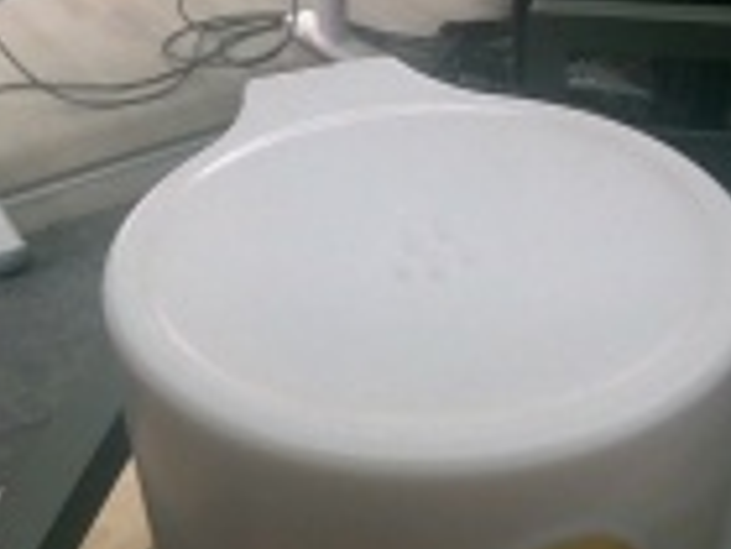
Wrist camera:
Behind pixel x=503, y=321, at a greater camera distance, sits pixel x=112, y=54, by 231.6 centimeters.
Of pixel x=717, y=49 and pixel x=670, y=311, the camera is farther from pixel x=717, y=49.
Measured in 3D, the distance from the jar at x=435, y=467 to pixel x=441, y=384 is 0.7 centimeters.
